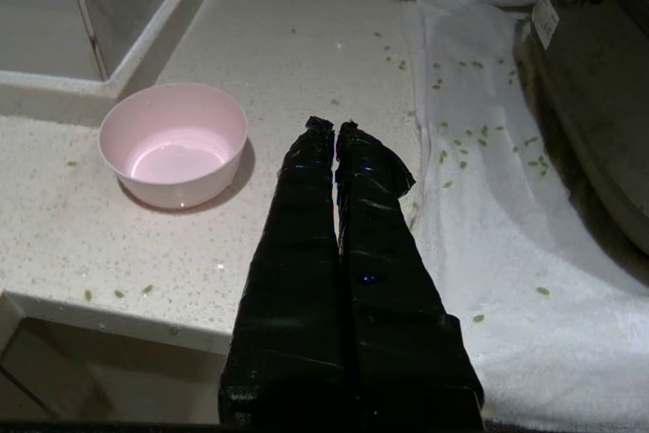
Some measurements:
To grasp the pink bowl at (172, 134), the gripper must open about 4.5 inches.
